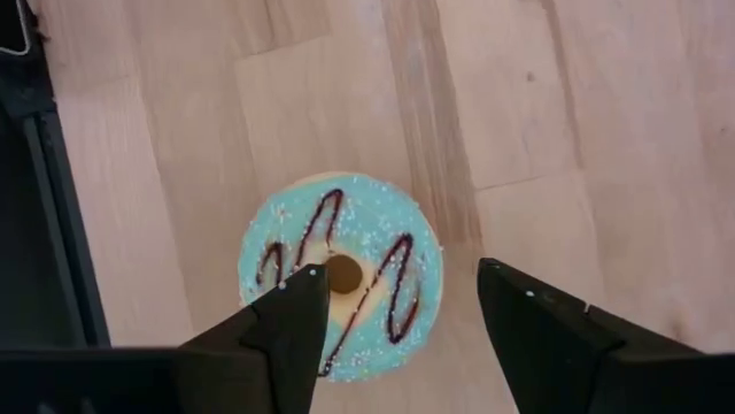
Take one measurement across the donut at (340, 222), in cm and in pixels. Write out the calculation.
Actual size ≈ 8.2 cm
Edge pixels: (271, 195), (424, 343)
Size in pixels = sqrt((424 - 271)^2 + (343 - 195)^2) = 213 px
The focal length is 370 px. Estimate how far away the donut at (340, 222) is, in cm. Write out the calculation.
Distance from the camera = focal length * actual size / size in pixels = 370 * 8.2 / 213 = 14.2 cm
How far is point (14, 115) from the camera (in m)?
0.185
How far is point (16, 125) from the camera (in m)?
0.186
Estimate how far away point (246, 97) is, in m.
0.172
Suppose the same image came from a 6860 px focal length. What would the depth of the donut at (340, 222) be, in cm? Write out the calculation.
Distance from the camera = focal length * actual size / size in pixels = 6860 * 8.2 / 213 = 264.1 cm
